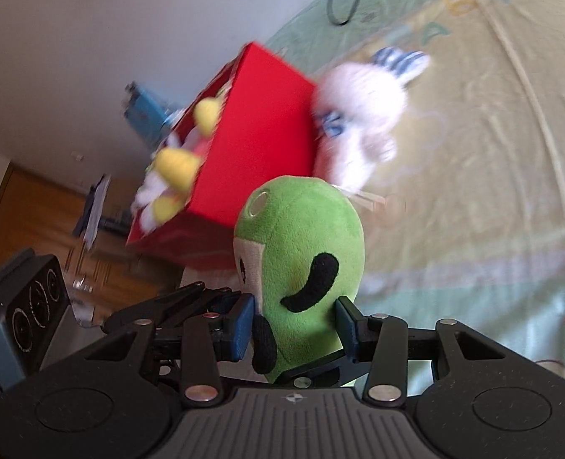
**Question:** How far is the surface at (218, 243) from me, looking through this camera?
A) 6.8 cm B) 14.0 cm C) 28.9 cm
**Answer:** C)

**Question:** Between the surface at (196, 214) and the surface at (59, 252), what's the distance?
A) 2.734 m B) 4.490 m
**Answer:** A)

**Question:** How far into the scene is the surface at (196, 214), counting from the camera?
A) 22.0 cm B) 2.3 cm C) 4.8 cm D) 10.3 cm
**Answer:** A)

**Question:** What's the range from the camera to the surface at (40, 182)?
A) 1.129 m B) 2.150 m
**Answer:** B)

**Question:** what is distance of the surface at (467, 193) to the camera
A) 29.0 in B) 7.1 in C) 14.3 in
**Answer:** B)

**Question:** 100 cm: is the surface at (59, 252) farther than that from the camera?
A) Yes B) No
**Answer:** A)

